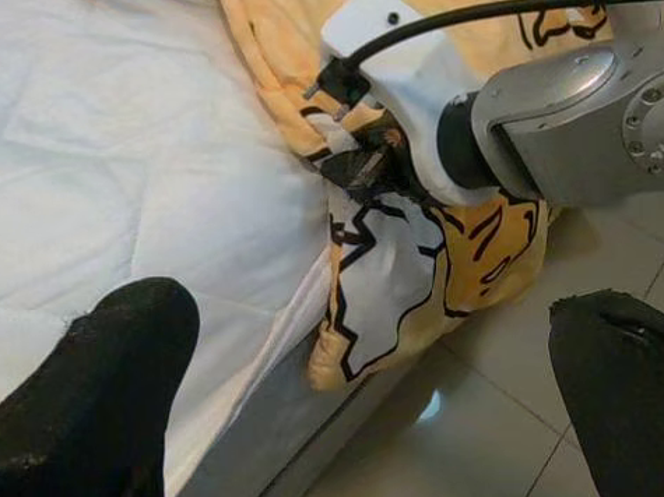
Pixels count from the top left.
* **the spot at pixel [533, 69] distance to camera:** 235mm
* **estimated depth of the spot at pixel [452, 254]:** 416mm
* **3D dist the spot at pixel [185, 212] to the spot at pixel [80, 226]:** 56mm
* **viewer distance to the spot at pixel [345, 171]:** 320mm
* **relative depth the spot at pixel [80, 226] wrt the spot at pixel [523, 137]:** 79mm
